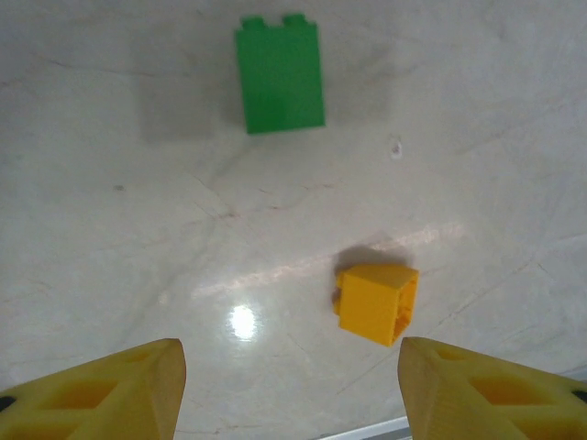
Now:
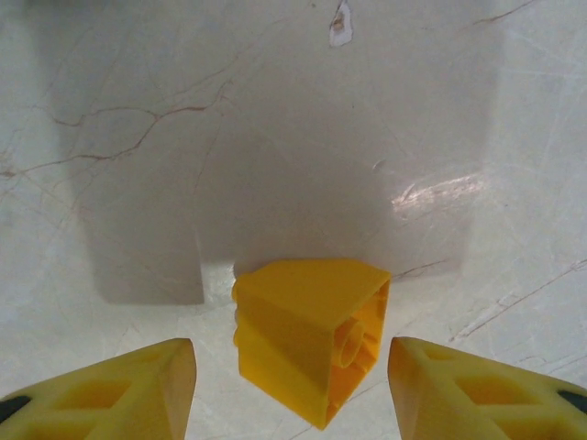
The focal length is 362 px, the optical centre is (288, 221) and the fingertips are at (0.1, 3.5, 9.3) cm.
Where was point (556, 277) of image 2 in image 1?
[505, 277]
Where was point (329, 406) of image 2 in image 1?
[392, 335]
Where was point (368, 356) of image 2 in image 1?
[405, 319]
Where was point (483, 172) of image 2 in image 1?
[463, 220]
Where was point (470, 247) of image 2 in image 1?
[458, 260]
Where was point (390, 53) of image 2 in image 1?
[418, 163]
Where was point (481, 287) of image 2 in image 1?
[465, 283]
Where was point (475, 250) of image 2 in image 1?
[461, 261]
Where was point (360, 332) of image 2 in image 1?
[403, 304]
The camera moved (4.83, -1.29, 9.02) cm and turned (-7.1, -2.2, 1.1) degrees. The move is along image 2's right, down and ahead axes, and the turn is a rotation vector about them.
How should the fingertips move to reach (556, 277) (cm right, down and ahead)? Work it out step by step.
In image 1: (505, 277)
Lens distortion: small
With the camera's turn undone = (505, 277) rotated by (7.1, 2.2, -1.1) degrees = (522, 228)
Parallax in y = 228 - 277 = -49 px
Pixels from centre = 228 - 221 = 7 px
Depth = (focal length * move down - pixels from centre * move ahead) / parallax = (362 * (-1.29) - 7 * 9.02) / (-49) = (-466.98 - 63.14) / (-49) = -530.12 / (-49) = 10.8 cm
Right of the camera = (x - centre x) * depth / focal length = (556 - 288) * 10.8 / 362 = 8.0 cm
Down from the camera = (y - centre y) * depth / focal length = (277 - 221) * 10.8 / 362 = 1.7 cm
Offset = (right, down, depth) - fingertips = (8.0, 1.7, 10.8) - (0.1, 3.5, 9.3) = (7.9, -1.8, 1.5) cm
Is that point where the fingertips would close? no
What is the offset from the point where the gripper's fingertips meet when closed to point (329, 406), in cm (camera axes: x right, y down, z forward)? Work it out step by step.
In image 1: (392, 335)
Lens distortion: small
With the camera's turn undone = (392, 335) rotated by (7.1, 2.2, -1.1) degrees = (406, 286)
Parallax in y = 286 - 406 = -120 px
Pixels from centre = 286 - 221 = 65 px
Depth = (focal length * move down - pixels from centre * move ahead) / parallax = (362 * (-1.29) - 65 * 9.02) / (-120) = (-466.98 - 586.3) / (-120) = -1053.28 / (-120) = 8.8 cm
Right of the camera = (x - centre x) * depth / focal length = (329 - 288) * 8.8 / 362 = 1.0 cm
Down from the camera = (y - centre y) * depth / focal length = (406 - 221) * 8.8 / 362 = 4.5 cm
Offset = (right, down, depth) - fingertips = (1.0, 4.5, 8.8) - (0.1, 3.5, 9.3) = (0.9, 1.0, -0.5) cm
Is that point where the fingertips would close? yes
